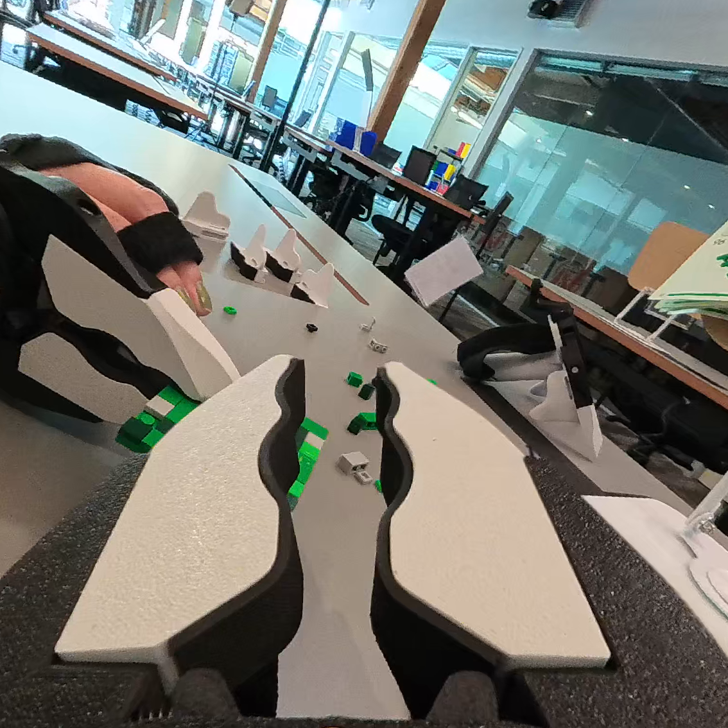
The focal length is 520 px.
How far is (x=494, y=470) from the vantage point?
9.0cm

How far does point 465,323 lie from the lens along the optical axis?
477.5 cm

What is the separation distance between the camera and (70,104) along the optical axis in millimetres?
1131

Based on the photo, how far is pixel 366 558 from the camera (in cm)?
23.7

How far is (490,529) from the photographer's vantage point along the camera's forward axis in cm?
7.8

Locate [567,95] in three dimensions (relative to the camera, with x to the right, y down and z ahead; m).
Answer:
(1.894, -2.483, 5.235)

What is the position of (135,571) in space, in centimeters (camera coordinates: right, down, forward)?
(-3.2, 2.9, 6.8)

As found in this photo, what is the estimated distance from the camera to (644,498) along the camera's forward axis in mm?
470

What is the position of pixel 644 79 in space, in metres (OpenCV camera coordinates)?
(2.294, -2.298, 4.626)

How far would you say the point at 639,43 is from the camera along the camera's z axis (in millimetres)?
4632

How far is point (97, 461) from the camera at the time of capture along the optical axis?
21.3cm

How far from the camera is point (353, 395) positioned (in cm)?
39.3
